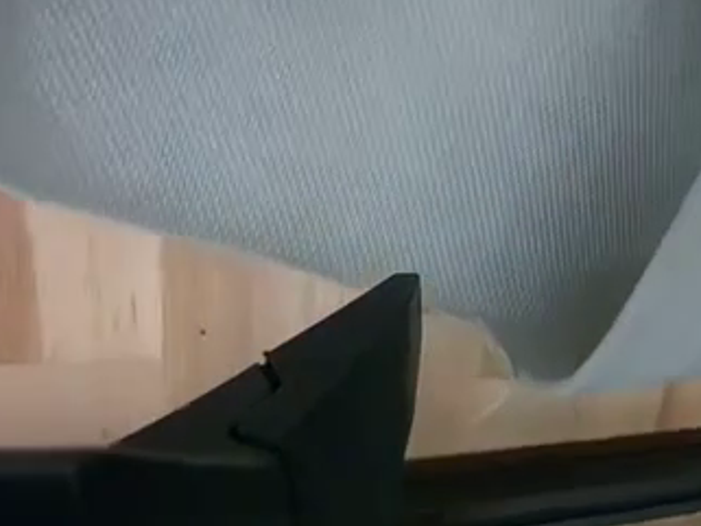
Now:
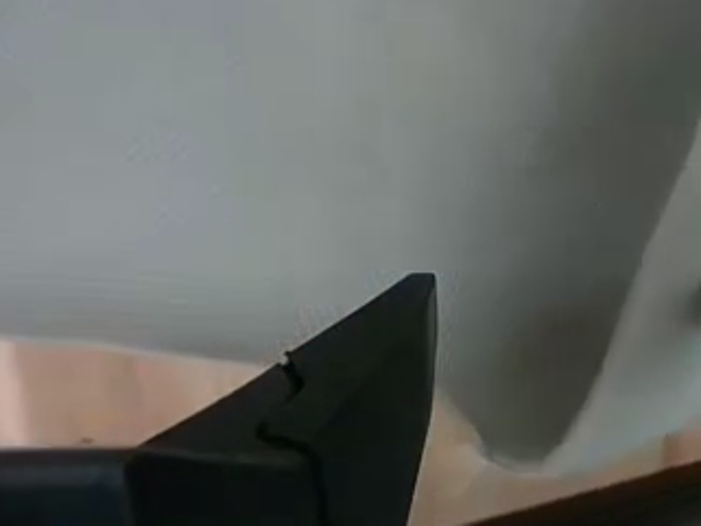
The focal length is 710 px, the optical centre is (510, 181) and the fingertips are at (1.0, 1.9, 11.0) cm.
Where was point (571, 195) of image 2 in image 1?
[606, 184]
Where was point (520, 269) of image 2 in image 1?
[559, 238]
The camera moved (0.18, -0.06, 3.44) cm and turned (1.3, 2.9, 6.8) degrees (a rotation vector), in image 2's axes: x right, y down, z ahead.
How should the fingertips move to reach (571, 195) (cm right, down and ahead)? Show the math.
Match in image 1: (606, 184)
Lens distortion: small
With the camera's turn undone = (606, 184) rotated by (-1.3, -2.9, -6.8) degrees = (570, 191)
Parallax in y = 191 - 195 = -4 px, too small to triangulate
Depth ≈ 14.7 cm
Right of the camera = (x - centre x) × depth / focal length = (571 - 510) × 14.7 / 710 = 1.3 cm
Down from the camera = (y - centre y) × depth / focal length = (195 - 181) × 14.7 / 710 = 0.3 cm
From the fingertips = (right, down, depth) - fingertips = (1.3, 0.3, 14.7) - (1.0, 1.9, 11.0) = (0.3, -1.6, 3.7) cm
Between the fingers? no
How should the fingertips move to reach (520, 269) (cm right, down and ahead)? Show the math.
Match in image 1: (559, 238)
Lens distortion: small
With the camera's turn undone = (559, 238) rotated by (-1.3, -2.9, -6.8) degrees = (530, 250)
Parallax in y = 250 - 269 = -19 px
Pixels from centre = 250 - 181 = 69 px
Depth = (focal length × move down - pixels from centre × move ahead) / parallax = (710 × (-0.06) - 69 × 3.44) / (-19) = (-42.6 - 237.36) / (-19) = -279.96 / (-19) = 14.7 cm
Right of the camera = (x - centre x) × depth / focal length = (520 - 510) × 14.7 / 710 = 0.2 cm
Down from the camera = (y - centre y) × depth / focal length = (269 - 181) × 14.7 / 710 = 1.8 cm
From the fingertips = (right, down, depth) - fingertips = (0.2, 1.8, 14.7) - (1.0, 1.9, 11.0) = (-0.8, -0.1, 3.7) cm
Between the fingers? no
